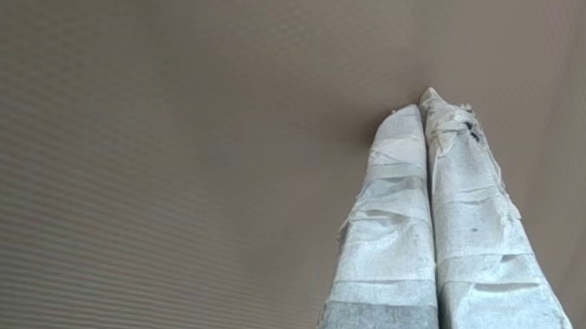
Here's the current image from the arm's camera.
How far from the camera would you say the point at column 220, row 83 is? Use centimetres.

11.7

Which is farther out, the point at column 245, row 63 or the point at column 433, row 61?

point at column 433, row 61

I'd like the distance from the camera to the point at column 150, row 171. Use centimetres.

11.8

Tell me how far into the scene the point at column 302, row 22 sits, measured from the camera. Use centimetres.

11.9

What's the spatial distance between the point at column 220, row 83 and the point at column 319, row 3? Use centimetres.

2.7

